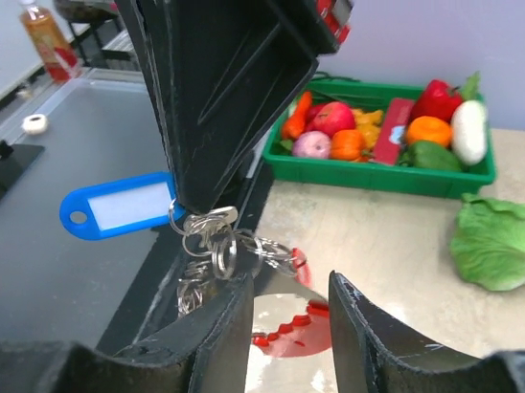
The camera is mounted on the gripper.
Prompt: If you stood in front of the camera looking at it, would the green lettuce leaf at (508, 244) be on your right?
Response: no

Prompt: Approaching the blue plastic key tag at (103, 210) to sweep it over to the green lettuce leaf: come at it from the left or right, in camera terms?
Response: left

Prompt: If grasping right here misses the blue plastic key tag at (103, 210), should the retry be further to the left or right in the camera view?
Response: left

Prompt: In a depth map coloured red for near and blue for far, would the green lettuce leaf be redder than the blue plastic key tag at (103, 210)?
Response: no

